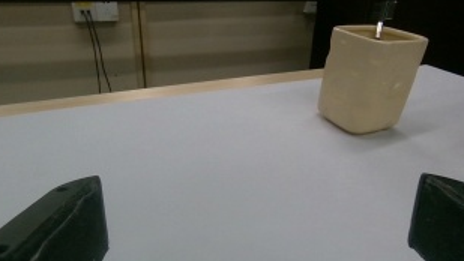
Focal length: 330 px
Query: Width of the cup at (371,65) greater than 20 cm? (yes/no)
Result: no
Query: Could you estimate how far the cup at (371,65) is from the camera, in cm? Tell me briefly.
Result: In this image, the depth of the cup at (371,65) is roughly 33.7 cm.
